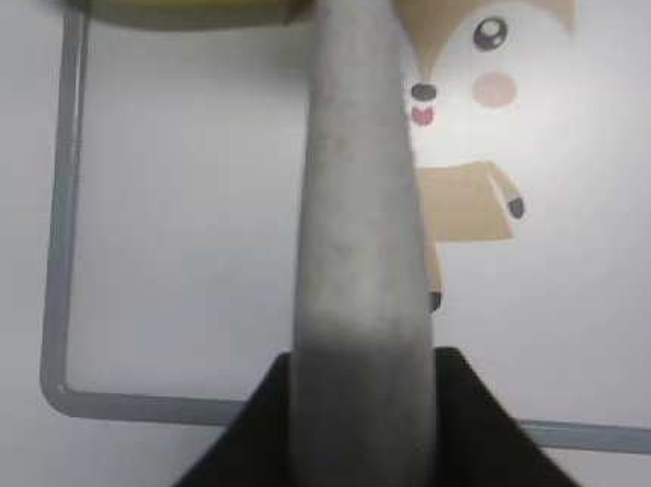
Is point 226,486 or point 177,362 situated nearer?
point 226,486

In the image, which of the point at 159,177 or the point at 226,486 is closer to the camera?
the point at 226,486

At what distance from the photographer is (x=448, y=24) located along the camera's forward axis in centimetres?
23.1

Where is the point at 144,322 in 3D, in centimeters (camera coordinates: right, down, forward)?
(-5.8, 2.6, 24.3)

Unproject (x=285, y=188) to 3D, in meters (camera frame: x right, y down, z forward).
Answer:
(-0.013, -0.018, 0.238)

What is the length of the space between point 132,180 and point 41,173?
3.1 cm

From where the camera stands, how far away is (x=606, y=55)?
225mm

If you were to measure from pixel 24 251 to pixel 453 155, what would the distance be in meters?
0.143

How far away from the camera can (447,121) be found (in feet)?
0.759

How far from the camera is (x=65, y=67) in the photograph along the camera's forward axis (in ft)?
0.815

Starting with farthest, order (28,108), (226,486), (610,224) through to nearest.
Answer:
(28,108)
(610,224)
(226,486)

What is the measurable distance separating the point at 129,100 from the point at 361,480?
0.606 feet

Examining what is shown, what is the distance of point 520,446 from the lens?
8.7cm

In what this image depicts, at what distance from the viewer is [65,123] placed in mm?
248

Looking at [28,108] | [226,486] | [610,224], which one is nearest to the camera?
[226,486]

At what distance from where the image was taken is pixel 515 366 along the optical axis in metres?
0.229

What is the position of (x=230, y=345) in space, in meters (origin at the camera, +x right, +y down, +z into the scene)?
(-0.030, 0.033, 0.240)

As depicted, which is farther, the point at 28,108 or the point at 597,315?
the point at 28,108

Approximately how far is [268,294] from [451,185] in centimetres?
6.8

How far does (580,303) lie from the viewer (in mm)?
227

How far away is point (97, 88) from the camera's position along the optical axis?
246 mm

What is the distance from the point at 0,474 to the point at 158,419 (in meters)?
0.057
